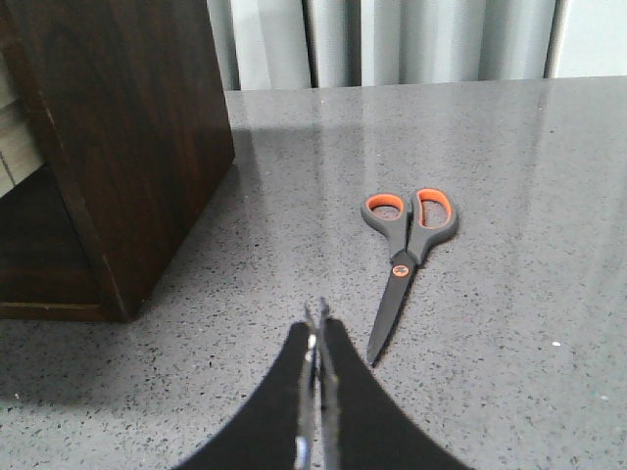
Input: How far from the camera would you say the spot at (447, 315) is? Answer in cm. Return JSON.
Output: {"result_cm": 30}
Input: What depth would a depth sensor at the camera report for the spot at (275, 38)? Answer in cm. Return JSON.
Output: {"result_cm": 67}
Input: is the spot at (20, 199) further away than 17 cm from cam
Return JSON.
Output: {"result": true}
